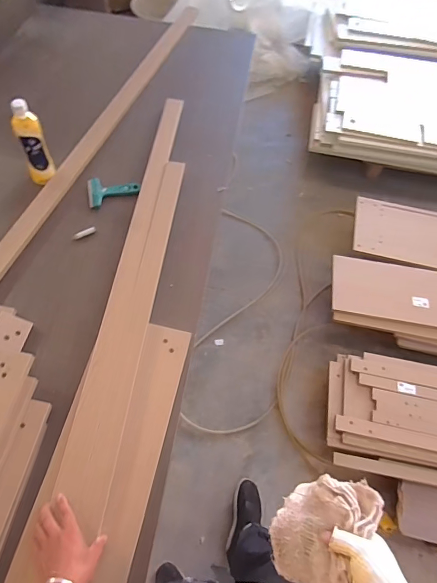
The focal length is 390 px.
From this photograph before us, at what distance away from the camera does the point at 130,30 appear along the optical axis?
1.533 m

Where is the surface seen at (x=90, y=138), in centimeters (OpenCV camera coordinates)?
(-37.6, -43.9, 114.2)

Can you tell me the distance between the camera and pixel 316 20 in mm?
2422

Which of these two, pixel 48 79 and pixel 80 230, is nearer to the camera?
pixel 80 230

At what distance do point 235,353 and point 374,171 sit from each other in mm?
1223

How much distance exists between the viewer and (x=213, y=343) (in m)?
1.524

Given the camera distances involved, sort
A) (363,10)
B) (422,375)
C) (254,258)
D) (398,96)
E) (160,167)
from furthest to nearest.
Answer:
(363,10), (398,96), (254,258), (422,375), (160,167)

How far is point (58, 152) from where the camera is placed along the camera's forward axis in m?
1.179

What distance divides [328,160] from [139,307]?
1596 mm

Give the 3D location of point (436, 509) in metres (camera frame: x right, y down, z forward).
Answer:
(0.709, 0.720, 1.274)

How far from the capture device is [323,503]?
55.8 centimetres

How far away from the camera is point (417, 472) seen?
4.207ft

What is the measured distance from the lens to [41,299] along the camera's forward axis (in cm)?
88.1

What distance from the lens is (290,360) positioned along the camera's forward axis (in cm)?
150.8

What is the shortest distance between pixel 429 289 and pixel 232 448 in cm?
94.7

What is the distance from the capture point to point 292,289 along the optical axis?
1675 mm

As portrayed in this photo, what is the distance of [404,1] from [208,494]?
8.478ft

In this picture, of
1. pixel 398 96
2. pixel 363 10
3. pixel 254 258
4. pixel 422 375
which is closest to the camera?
pixel 422 375

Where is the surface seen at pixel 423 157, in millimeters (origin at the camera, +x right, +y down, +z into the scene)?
(904, -585, 1886)

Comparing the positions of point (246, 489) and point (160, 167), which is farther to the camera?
point (246, 489)

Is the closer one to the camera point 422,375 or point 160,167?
point 160,167

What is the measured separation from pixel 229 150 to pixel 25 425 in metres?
0.907

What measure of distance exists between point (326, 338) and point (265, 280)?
345 millimetres
